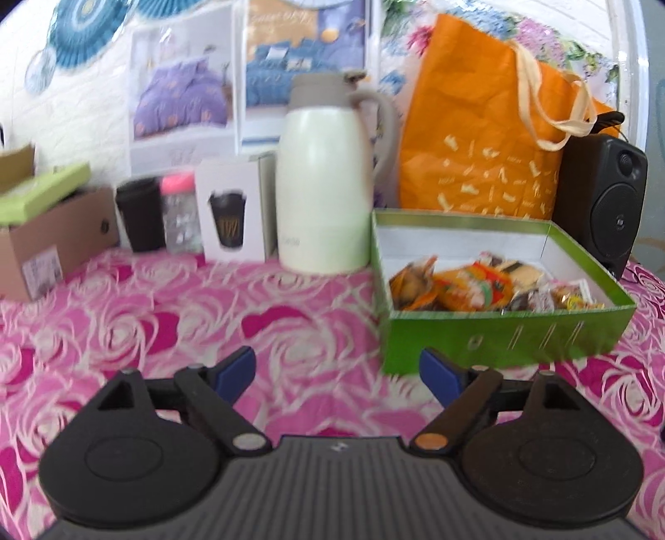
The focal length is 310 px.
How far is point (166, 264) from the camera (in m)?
0.395
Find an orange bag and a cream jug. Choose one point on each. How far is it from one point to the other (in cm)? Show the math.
Orange bag: pixel (478, 137), depth ≈ 36.4 cm
Cream jug: pixel (320, 187), depth ≈ 35.2 cm
Offset in the image plane ≈ 22.8 cm
Depth offset = 36.4 - 35.2 = 1.2 cm
Straight-line distance = sqrt(offset in the image plane^2 + depth offset^2) = sqrt(22.8^2 + 1.2^2) = 22.8 cm
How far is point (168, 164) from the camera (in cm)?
43.6
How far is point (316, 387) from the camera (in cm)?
22.9
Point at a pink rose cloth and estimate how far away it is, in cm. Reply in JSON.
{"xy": [166, 316], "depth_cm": 29.3}
